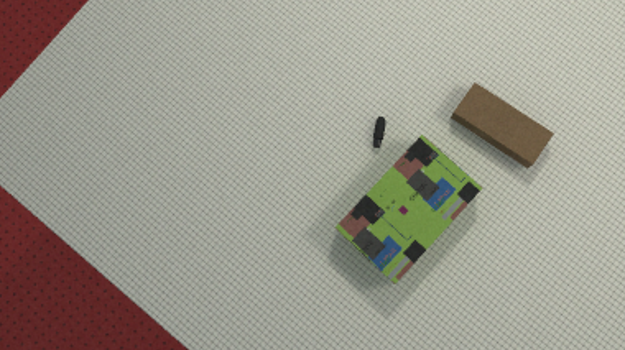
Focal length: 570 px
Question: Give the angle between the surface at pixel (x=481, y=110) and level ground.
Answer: 0 deg.

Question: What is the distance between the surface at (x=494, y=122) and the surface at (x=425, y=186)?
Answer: 14.7 centimetres.

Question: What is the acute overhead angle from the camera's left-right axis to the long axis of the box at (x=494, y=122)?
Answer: 36 deg.

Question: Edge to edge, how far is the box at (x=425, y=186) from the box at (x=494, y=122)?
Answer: 6.2 centimetres.

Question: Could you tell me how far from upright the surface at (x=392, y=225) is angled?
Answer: 90 deg.

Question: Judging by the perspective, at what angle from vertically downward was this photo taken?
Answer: 11 deg.

